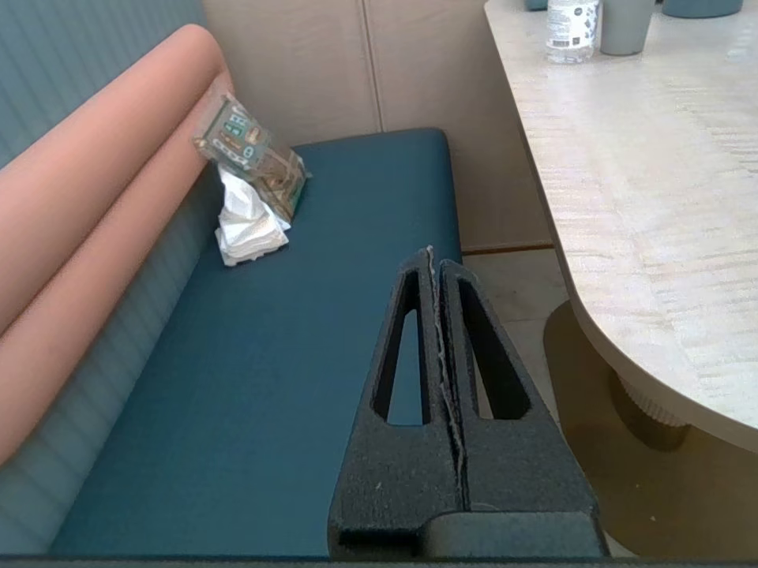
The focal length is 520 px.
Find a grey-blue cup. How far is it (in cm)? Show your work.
Position in the image: (621, 40)
Edge pixels: (601, 27), (648, 28)
Size in pixels = √((648 − 601)² + (28 − 27)²) = 47 px
Actual size ≈ 6.4 cm
Distance = focal length × actual size ÷ size in pixels = 520 × 6.4 ÷ 47 = 70.8 cm
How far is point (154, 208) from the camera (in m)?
0.811
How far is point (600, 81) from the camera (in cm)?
68.4
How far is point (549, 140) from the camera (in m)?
0.569
